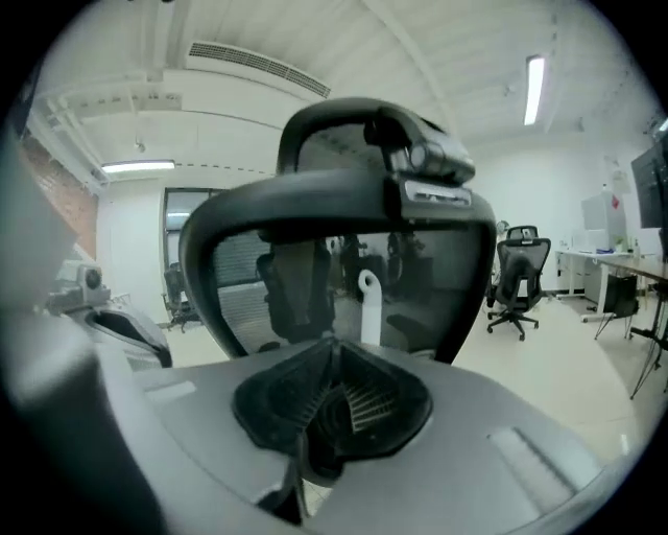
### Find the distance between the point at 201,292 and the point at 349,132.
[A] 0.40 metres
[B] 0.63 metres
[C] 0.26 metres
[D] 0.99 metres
C

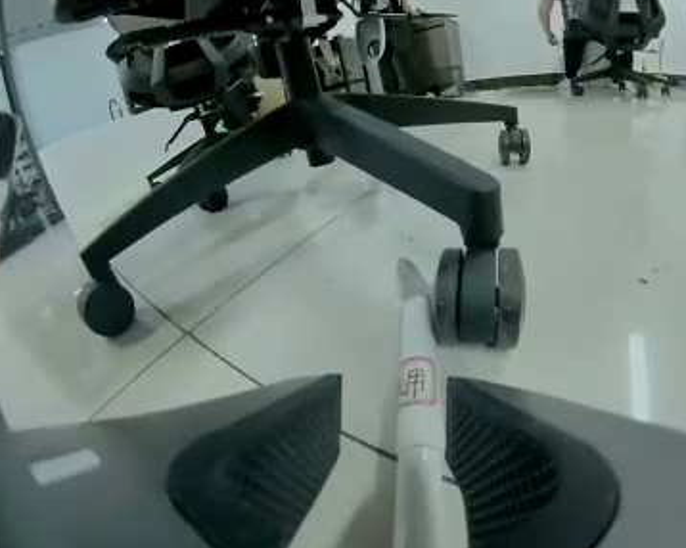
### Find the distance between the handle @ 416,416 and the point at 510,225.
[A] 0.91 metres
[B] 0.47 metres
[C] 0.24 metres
C

